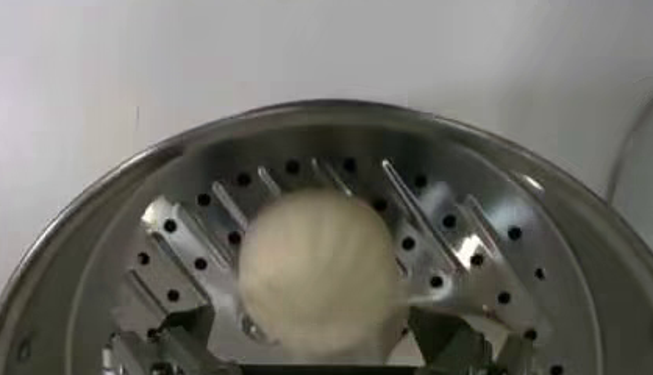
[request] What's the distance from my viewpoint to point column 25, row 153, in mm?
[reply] 392 mm
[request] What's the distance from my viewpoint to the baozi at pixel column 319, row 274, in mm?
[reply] 217 mm
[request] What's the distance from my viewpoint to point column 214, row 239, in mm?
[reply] 261 mm
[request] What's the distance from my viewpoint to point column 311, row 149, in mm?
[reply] 253 mm
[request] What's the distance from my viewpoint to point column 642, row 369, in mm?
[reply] 240 mm
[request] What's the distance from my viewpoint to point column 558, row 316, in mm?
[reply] 270 mm
